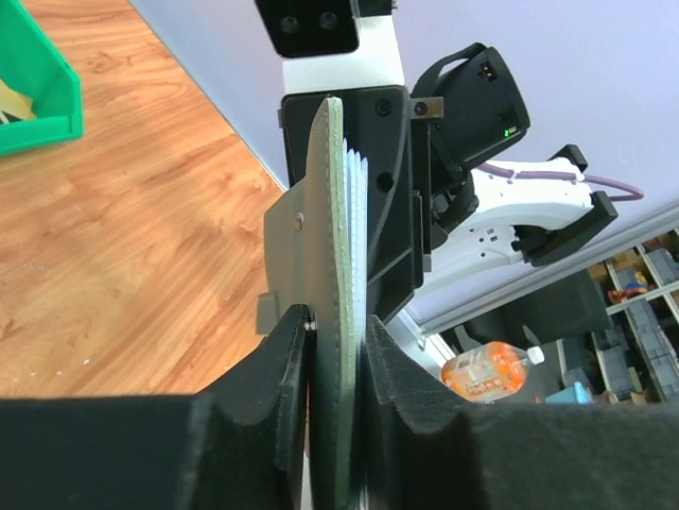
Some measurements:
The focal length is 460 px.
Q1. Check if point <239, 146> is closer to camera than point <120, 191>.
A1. No

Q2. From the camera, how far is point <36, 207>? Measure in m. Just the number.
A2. 0.472

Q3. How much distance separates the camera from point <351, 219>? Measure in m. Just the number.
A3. 0.119

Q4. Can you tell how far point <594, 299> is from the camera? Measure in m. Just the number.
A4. 2.568

